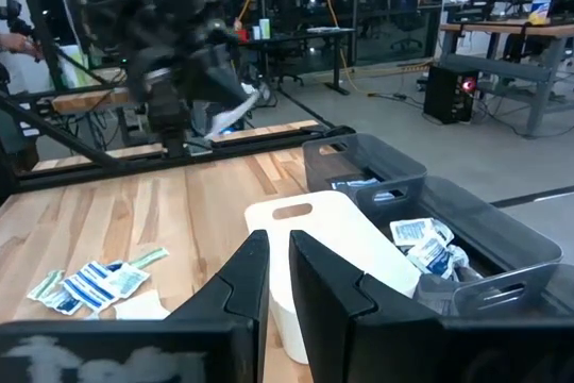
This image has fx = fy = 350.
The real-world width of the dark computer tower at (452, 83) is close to 41.0 centimetres.
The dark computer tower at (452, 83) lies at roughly 293.4 centimetres from the camera.
